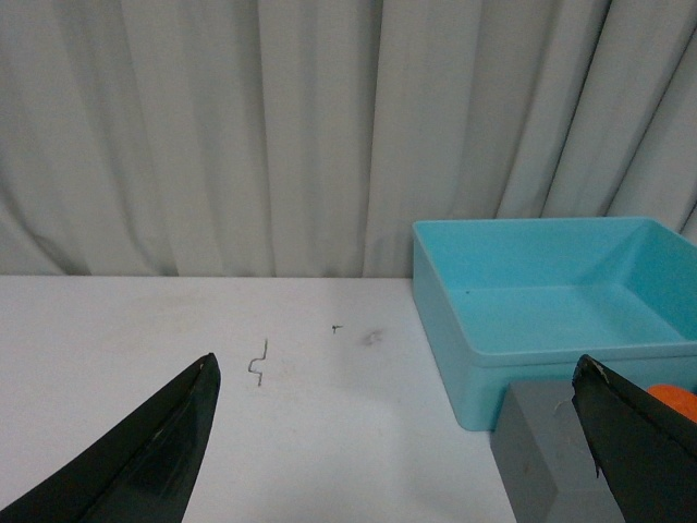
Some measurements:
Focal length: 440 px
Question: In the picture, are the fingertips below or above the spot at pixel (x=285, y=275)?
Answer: The fingertips appear below the spot at pixel (x=285, y=275) in the picture.

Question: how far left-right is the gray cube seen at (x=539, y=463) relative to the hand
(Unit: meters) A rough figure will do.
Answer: Roughly 0.12 meters to the right for the gray cube seen at (x=539, y=463).

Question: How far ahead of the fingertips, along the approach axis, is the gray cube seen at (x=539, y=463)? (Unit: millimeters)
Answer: Close to 106 millimeters.

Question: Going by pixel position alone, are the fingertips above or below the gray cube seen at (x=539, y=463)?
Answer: The fingertips appear above the gray cube seen at (x=539, y=463) in the photo.

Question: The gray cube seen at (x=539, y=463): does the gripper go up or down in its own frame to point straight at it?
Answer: In the gripper's own frame, the vertical direction toward the gray cube seen at (x=539, y=463) is down.

